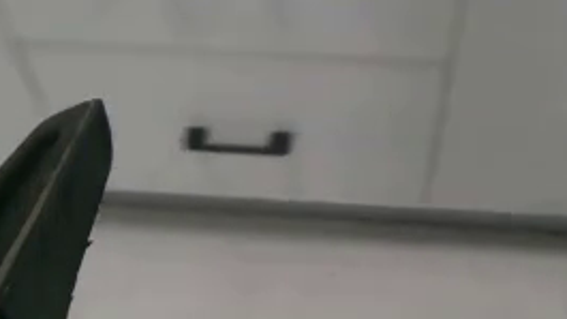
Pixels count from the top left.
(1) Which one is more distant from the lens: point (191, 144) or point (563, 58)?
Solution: Point (191, 144)
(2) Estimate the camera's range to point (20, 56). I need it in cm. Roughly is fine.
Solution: 65 cm
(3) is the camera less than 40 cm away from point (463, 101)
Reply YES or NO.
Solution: NO
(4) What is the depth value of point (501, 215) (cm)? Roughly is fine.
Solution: 85 cm
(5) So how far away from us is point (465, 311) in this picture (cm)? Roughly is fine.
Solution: 81 cm
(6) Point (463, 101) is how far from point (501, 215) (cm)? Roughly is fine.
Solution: 27 cm
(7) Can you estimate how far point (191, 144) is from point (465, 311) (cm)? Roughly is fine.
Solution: 37 cm
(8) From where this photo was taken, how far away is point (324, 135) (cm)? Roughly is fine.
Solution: 69 cm
